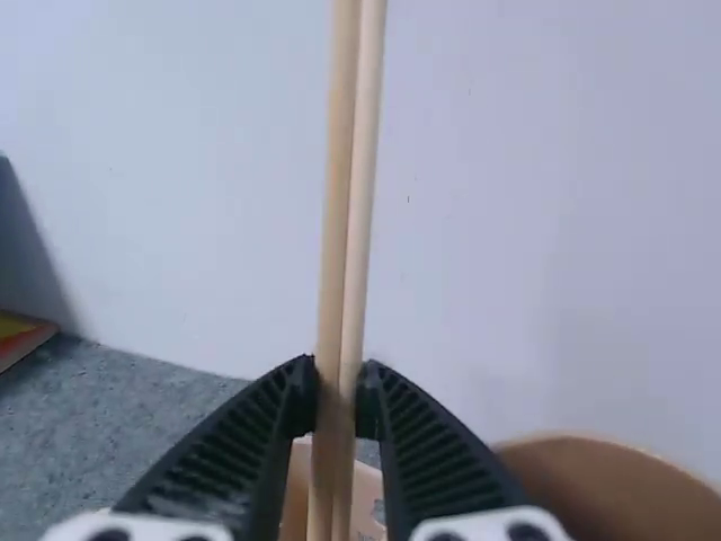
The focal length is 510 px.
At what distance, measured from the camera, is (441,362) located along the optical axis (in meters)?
0.355

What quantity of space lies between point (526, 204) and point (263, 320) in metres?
0.222

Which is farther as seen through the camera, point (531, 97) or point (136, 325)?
point (136, 325)

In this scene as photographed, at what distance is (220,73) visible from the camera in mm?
299

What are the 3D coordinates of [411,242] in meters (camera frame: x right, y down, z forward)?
(0.025, -0.018, 0.314)

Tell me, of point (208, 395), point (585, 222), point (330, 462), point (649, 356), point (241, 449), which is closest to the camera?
point (241, 449)

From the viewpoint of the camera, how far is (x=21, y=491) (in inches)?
14.10

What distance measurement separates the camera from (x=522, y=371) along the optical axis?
1.099 ft

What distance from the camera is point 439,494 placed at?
3.28 inches

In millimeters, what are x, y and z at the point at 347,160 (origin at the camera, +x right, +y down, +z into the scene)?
(-5, -24, 110)

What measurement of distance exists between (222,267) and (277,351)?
0.265ft

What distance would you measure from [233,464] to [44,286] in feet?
1.592

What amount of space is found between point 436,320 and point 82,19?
291 mm

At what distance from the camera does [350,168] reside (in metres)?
0.111

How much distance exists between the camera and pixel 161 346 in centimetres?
46.2

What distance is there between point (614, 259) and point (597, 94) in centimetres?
8.9

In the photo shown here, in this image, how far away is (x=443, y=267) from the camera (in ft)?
1.034

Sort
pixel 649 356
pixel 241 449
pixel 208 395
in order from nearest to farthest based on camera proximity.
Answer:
pixel 241 449, pixel 649 356, pixel 208 395

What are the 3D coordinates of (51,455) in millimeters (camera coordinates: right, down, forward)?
(-242, 140, 384)

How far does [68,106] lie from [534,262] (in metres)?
0.328

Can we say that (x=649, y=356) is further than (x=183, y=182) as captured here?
No

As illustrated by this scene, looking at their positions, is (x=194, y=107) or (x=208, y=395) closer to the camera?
(x=194, y=107)

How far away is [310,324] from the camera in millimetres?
380
